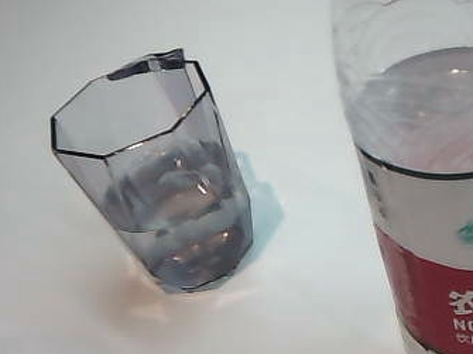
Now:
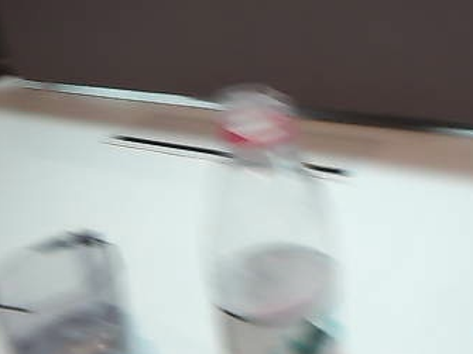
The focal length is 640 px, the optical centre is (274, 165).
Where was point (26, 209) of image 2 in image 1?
[115, 34]
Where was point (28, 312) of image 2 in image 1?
[103, 158]
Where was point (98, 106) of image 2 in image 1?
out of view
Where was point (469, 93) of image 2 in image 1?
out of view
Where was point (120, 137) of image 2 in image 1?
out of view
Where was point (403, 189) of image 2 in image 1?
out of view
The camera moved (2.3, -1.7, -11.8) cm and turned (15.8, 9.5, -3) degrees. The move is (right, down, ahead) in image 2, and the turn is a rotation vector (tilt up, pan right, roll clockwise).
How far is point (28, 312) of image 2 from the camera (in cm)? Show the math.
Same point in image 1: (103, 158)
Lens distortion: small
Without the rotation = (103, 158) rotated by (-15.8, -9.5, 3) degrees = (-30, 331)
Disparity in x = -30 − 28 = -58 px
Pixels from centre = -30 − 274 = -304 px
Depth = (focal length × move right − pixels from centre × move ahead) / disparity = (640 × 2.3 − (-304) × (-11.8)) / (-58) = (1472 − 3587.2) / (-58) = -2115.2 / (-58) = 36.5 cm
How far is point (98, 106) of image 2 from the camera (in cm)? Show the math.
Same point in image 1: out of view, so can't triangulate
Depth by eye ≈ 103.6 cm
